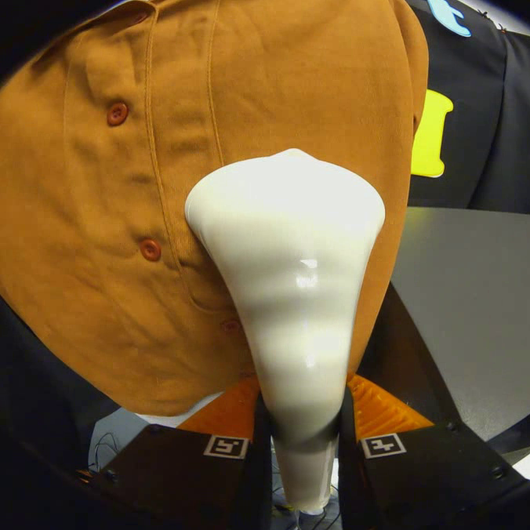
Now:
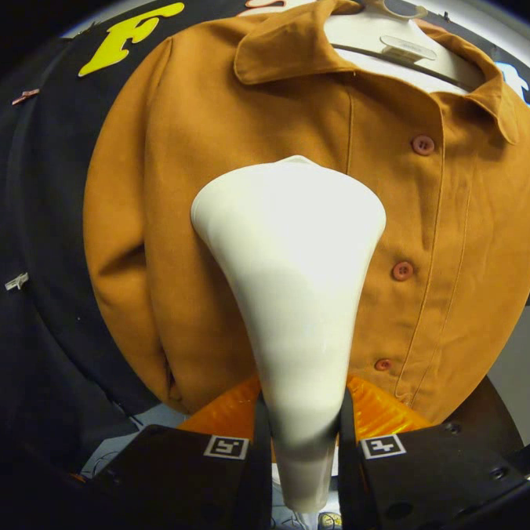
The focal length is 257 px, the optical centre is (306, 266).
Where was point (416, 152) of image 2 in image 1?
[126, 29]
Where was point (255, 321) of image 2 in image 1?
moved
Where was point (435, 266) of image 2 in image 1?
[147, 104]
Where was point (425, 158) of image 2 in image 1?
[134, 28]
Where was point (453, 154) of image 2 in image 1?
[175, 9]
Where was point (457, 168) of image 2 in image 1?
[180, 15]
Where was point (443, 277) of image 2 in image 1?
[164, 113]
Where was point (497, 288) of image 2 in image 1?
[302, 119]
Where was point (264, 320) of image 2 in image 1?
moved
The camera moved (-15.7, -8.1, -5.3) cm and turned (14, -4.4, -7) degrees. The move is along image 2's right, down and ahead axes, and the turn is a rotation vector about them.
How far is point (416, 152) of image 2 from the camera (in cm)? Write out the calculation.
In image 1: (126, 29)
Lens distortion: too large to triangulate
Depth ≈ 13.9 cm
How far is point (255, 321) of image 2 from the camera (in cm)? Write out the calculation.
In image 1: it moved, so can't triangulate
Depth ≈ 10.4 cm
